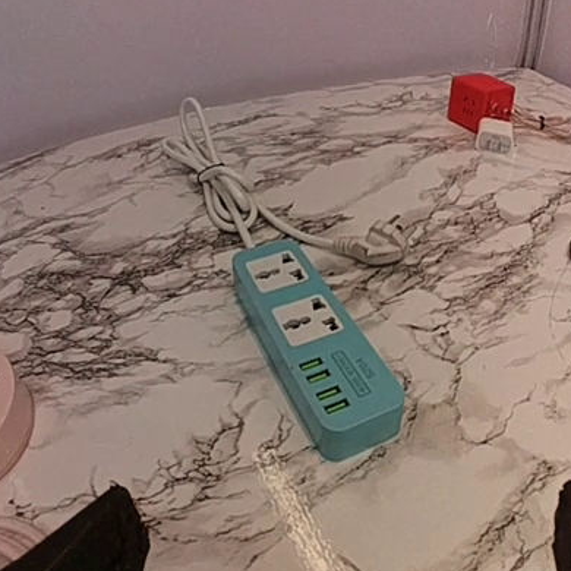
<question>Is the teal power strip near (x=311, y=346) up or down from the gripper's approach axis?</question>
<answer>down</answer>
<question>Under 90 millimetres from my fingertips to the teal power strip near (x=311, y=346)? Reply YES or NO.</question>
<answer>NO</answer>
